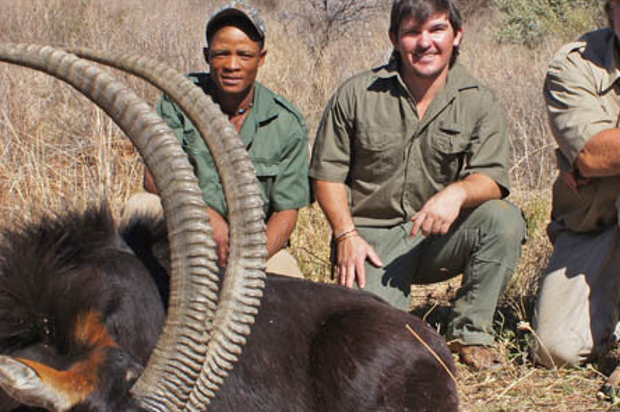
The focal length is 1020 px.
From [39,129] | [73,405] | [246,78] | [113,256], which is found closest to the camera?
[73,405]

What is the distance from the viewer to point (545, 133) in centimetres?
955

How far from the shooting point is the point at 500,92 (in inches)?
424

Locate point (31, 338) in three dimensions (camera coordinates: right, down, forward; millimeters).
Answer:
(-885, 426, 3366)

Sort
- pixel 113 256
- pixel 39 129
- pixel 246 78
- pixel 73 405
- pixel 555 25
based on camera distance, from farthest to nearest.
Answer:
pixel 555 25 → pixel 39 129 → pixel 246 78 → pixel 113 256 → pixel 73 405

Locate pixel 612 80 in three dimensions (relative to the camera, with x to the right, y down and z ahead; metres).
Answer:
(1.62, -0.67, 5.32)

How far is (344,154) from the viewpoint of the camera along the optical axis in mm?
5683

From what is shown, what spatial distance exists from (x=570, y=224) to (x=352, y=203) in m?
1.24

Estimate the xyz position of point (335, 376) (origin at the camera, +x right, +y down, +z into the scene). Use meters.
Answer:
(0.10, 0.67, 3.98)

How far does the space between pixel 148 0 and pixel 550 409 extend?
16590 mm

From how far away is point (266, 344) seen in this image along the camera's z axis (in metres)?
3.91

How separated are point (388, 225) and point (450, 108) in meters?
0.75

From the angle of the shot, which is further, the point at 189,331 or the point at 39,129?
the point at 39,129

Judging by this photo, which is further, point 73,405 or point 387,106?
point 387,106

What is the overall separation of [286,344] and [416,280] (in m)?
1.98

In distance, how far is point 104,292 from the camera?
11.3 ft

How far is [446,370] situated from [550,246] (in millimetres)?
2760

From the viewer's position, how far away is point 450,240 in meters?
5.52

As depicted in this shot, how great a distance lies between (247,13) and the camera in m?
5.18

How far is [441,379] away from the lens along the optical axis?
13.5 feet

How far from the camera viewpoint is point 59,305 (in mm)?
3340

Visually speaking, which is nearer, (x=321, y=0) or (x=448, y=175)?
(x=448, y=175)

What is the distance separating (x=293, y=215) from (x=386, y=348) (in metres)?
1.45
